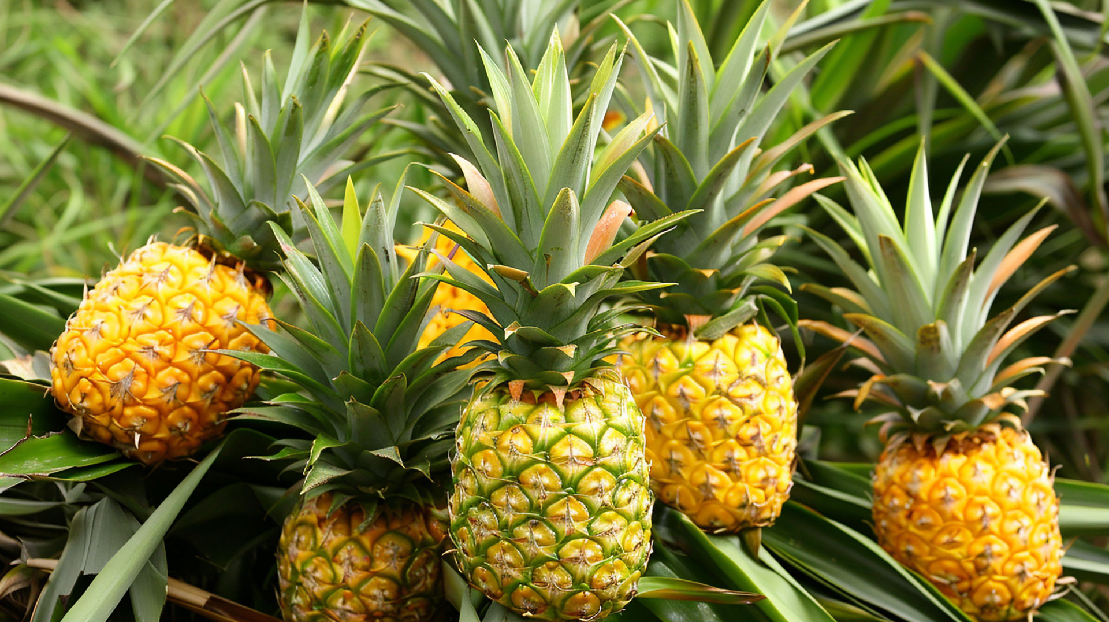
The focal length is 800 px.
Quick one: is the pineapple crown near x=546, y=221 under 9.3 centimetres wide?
no
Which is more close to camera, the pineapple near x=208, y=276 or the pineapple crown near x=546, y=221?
pineapple crown
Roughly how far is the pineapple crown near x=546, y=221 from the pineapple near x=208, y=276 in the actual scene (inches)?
9.8
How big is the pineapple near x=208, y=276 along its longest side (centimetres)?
31.6
